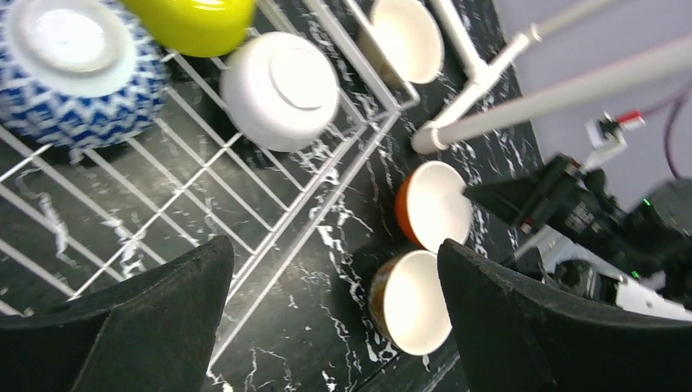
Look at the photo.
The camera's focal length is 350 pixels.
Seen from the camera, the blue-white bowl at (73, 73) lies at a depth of 208 mm.
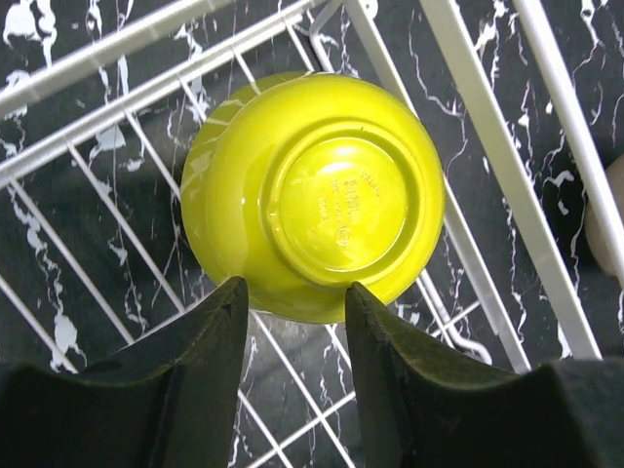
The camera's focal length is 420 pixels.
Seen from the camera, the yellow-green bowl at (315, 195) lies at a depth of 145 mm.
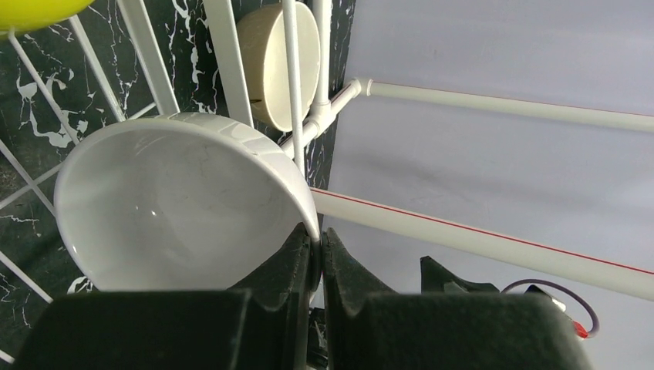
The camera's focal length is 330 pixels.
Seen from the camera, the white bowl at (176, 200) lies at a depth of 171 mm.
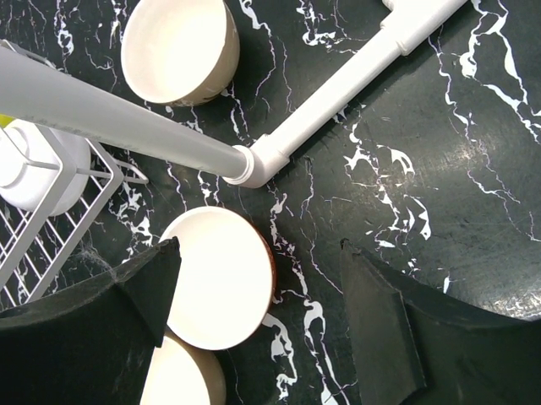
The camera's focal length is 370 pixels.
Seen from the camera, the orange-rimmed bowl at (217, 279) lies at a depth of 335 mm.
